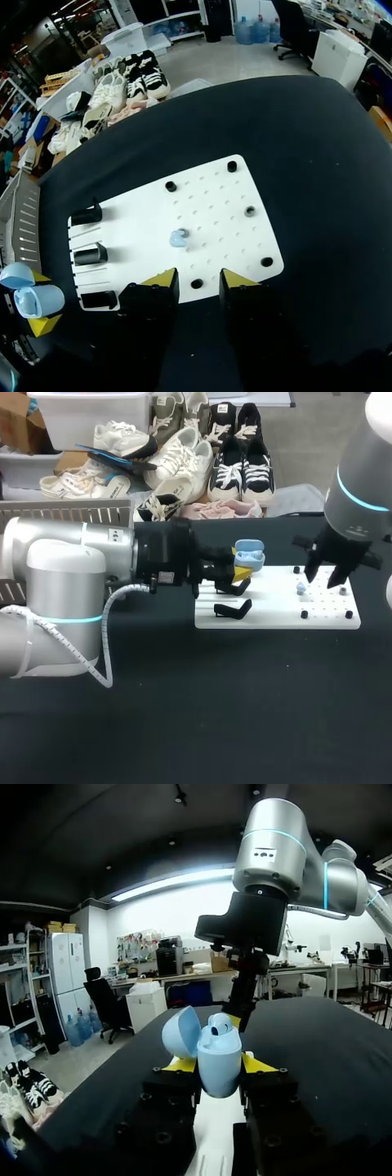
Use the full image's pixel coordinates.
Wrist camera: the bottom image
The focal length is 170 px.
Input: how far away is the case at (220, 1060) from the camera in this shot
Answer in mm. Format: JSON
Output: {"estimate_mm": 81}
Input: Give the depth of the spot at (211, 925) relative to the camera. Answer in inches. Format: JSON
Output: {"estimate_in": 8}
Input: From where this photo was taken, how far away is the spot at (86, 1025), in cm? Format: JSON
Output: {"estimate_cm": 242}
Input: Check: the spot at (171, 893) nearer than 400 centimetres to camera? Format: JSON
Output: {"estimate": true}
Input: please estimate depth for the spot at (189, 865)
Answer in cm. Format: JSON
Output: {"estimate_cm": 263}
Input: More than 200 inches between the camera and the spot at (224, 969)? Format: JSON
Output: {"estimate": false}
